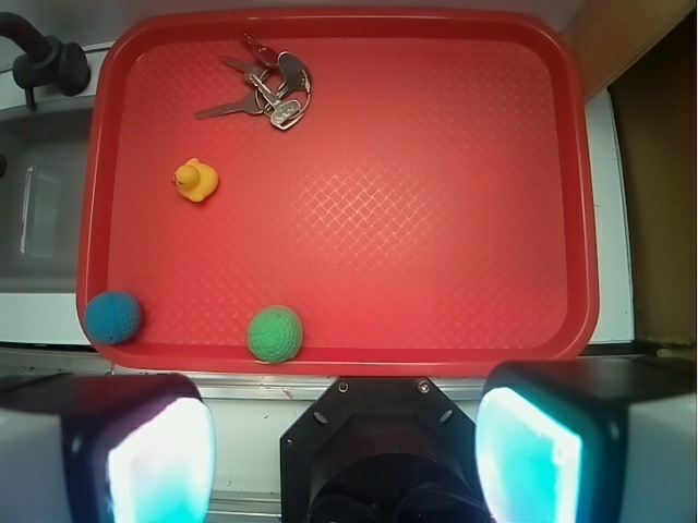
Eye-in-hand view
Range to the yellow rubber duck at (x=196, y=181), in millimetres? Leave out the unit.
284
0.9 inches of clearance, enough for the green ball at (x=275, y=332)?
Nope.
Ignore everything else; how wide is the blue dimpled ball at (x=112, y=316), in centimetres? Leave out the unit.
4.0
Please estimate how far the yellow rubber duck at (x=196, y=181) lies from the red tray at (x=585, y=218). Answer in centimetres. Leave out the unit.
30.9
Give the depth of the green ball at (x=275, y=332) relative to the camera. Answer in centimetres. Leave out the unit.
25.0
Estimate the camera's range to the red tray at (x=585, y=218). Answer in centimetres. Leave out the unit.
27.3
